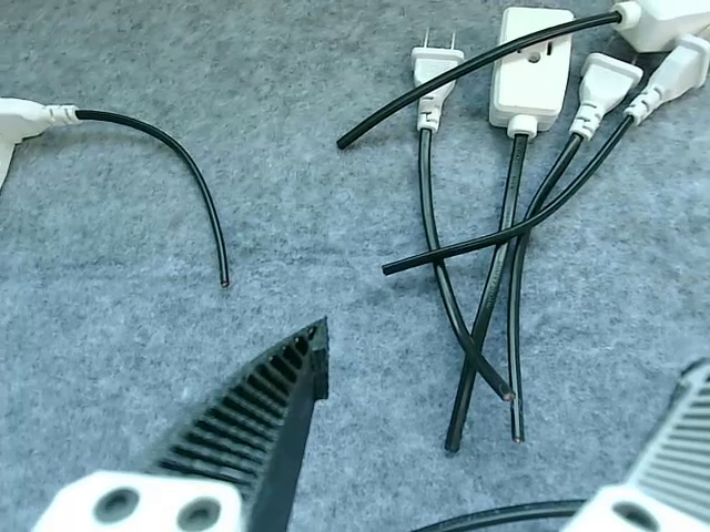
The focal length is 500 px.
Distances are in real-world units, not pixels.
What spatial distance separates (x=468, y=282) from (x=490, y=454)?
0.07 m

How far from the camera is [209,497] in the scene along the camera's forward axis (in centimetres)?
7.3

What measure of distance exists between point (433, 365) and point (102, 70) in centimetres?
22.3

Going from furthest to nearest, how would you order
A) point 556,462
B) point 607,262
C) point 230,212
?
point 230,212
point 607,262
point 556,462

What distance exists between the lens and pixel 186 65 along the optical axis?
0.26 m

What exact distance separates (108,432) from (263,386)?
130 mm

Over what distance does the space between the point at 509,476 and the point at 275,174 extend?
0.509 feet

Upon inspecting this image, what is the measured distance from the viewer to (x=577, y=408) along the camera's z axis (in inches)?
7.14

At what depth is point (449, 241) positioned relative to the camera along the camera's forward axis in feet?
0.68

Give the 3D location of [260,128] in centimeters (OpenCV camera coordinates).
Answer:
(-4.5, -6.5, 23.8)

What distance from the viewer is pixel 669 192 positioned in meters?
0.20

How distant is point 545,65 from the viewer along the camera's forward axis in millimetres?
209

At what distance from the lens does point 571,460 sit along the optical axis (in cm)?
17.6

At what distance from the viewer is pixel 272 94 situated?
24.3 cm

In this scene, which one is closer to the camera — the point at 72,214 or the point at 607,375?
the point at 607,375

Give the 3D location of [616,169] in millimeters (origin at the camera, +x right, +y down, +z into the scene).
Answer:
(109, -41, 211)

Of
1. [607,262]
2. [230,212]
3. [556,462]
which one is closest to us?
[556,462]

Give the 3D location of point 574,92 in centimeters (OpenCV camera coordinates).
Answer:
(9.8, -7.8, 22.5)

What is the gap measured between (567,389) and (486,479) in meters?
0.04

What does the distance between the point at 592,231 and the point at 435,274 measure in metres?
0.07

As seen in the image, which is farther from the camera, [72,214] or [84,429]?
[72,214]

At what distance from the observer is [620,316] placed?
0.19 meters
